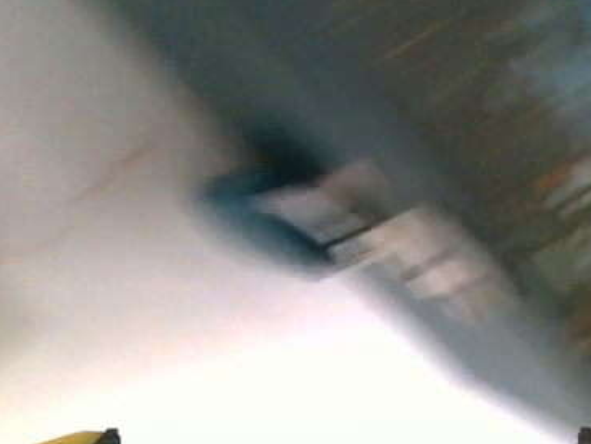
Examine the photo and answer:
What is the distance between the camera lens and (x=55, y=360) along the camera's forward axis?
0.378 ft

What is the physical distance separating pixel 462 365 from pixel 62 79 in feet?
0.37

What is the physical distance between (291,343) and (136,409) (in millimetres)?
35

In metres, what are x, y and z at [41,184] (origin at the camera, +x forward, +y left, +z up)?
(0.113, 0.044, 0.006)

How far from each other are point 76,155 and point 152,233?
2.0 centimetres

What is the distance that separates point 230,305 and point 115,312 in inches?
0.91

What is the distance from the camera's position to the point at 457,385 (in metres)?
0.16

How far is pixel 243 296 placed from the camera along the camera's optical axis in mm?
133

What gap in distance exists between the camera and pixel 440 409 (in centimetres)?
16.1

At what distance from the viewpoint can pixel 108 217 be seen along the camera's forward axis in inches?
4.69

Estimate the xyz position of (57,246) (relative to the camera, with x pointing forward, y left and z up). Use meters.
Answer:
(0.115, 0.042, -0.004)

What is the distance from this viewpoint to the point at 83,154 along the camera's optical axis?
0.12 metres

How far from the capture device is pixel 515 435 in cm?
17.5

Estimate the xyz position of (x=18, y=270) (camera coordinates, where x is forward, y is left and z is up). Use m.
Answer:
(0.112, 0.048, -0.008)

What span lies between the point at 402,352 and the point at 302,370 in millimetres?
28

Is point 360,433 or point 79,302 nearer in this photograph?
point 79,302

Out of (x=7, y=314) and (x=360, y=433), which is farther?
(x=360, y=433)

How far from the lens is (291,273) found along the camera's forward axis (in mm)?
138

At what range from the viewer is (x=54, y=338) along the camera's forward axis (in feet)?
0.38
